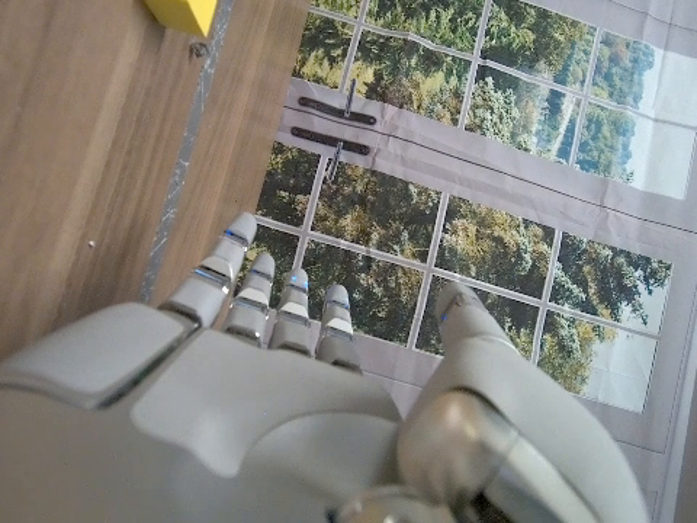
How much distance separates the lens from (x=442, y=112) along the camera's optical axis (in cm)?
52.6

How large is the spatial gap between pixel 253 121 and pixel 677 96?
70.5 centimetres

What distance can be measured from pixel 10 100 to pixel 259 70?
28.1 cm

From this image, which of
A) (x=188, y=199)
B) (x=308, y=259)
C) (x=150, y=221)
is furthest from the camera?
(x=308, y=259)

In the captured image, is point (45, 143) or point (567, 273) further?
point (567, 273)

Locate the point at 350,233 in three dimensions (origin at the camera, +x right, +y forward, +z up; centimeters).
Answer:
(0.3, 49.6, 3.9)

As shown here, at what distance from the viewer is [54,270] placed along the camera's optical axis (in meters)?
0.14

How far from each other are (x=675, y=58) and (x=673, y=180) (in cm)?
19.7

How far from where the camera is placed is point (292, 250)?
48.6 centimetres

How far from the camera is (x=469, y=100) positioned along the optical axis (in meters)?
0.53

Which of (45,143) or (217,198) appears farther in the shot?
(217,198)

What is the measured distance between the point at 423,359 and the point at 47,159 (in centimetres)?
46.9

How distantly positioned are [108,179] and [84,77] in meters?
0.04

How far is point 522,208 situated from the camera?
0.53 metres

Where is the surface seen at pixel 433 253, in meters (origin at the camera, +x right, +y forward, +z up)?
(0.131, 0.505, 0.011)

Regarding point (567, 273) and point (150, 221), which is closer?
point (150, 221)

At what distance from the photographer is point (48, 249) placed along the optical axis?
13.2 cm

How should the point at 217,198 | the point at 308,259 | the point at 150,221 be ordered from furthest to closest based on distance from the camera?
the point at 308,259 → the point at 217,198 → the point at 150,221

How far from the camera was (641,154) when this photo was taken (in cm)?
55.5

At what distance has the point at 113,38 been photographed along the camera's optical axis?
5.60 inches

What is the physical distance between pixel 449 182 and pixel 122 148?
0.45 metres

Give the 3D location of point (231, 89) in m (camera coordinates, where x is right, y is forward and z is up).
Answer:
(-0.103, 0.287, 0.139)

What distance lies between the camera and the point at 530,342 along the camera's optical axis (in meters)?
0.51
